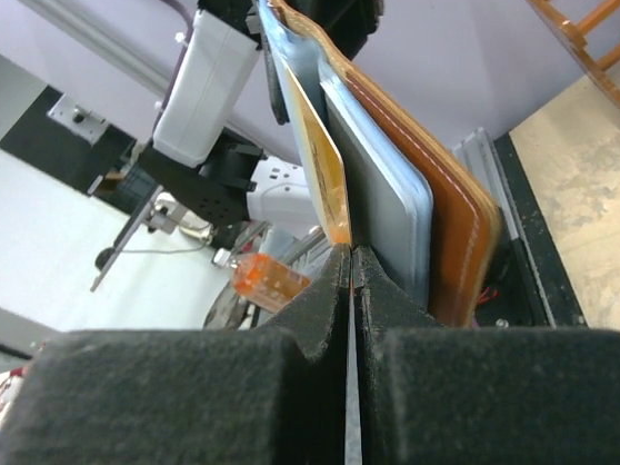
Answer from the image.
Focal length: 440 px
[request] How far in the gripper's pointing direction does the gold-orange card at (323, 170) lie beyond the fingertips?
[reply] 0.016m
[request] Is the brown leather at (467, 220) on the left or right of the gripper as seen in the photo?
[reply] Right
